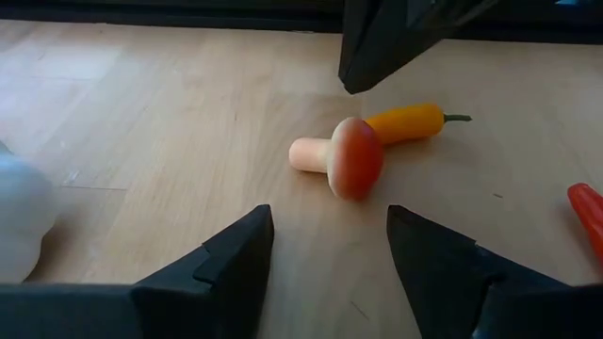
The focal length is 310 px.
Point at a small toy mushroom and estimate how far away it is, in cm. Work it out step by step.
Position in the image: (346, 156)
Edges: (327, 173), (362, 121)
Size in the image = √((362 - 327)² + (173 - 121)²) = 63 px
Physical size ≈ 2.3 cm
Depth = focal length × physical size / size in the image = 310 × 2.3 / 63 = 11.3 cm
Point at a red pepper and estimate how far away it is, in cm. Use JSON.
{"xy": [585, 198], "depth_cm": 10.7}
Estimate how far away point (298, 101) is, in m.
0.151
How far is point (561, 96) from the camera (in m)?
0.154
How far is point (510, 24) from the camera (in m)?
0.193
